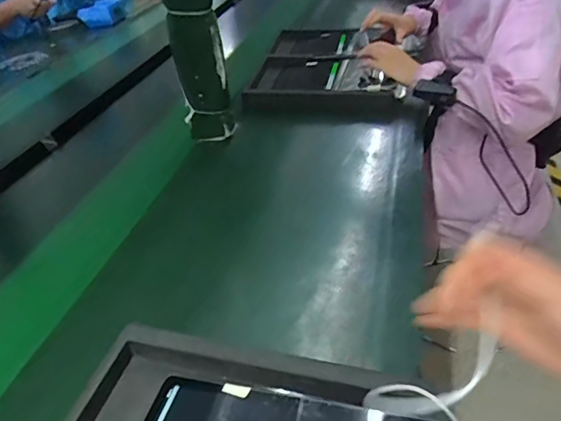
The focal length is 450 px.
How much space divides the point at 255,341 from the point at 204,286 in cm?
18.3

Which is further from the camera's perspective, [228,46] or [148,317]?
[228,46]

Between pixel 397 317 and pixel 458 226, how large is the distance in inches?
23.35

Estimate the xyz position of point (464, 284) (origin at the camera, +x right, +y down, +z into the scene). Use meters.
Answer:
(0.138, 0.055, 0.340)

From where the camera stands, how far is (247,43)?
5.412 feet

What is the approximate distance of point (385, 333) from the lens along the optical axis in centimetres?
49.1

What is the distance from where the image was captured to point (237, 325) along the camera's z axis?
108.7cm

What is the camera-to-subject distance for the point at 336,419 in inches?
14.35

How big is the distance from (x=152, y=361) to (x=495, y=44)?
0.701 meters

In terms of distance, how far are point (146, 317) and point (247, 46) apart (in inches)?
41.39

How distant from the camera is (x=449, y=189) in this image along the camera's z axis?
1004mm

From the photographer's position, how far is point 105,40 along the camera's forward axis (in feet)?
4.719

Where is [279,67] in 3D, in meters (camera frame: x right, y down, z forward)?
(-0.002, -0.334, 1.062)

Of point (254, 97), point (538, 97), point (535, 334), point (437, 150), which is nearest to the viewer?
point (535, 334)

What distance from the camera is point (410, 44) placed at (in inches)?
43.26

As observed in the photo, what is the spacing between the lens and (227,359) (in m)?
0.420

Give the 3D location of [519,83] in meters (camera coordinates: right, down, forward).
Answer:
(0.381, -0.202, 0.723)

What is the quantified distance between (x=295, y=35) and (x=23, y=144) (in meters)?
0.888

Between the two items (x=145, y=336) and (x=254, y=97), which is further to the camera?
(x=254, y=97)

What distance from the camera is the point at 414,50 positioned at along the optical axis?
3.648 feet

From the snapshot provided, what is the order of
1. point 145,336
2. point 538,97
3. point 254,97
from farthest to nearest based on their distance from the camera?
point 254,97, point 538,97, point 145,336

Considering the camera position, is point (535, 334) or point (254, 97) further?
point (254, 97)

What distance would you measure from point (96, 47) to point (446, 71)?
1.102 metres
